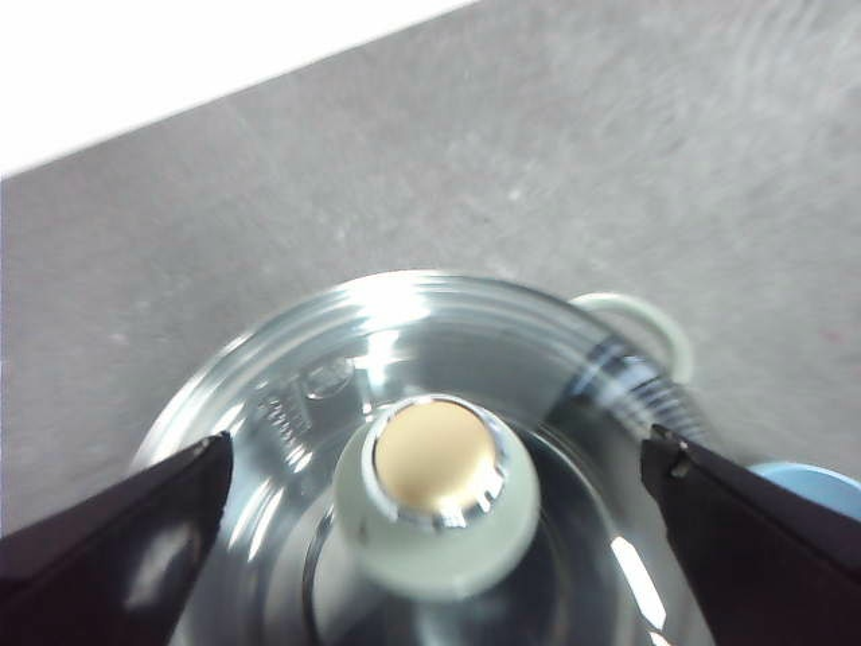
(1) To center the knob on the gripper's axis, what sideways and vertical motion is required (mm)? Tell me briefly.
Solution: Slide 1 mm to the left and 41 mm down.
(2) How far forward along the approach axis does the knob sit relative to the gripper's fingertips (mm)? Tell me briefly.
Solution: Still 40 mm.
